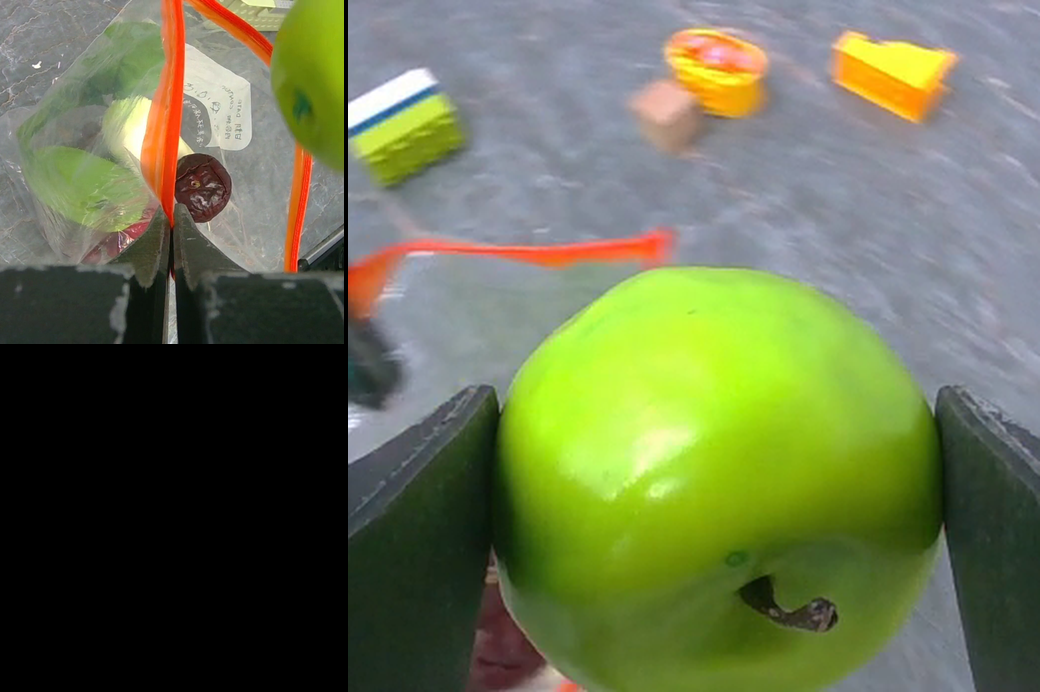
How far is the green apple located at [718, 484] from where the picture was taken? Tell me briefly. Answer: It's 114 millimeters away.
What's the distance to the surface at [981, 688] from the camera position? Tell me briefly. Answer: 121 millimeters.
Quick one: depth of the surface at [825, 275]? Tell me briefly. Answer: The surface at [825, 275] sits about 504 millimeters away.
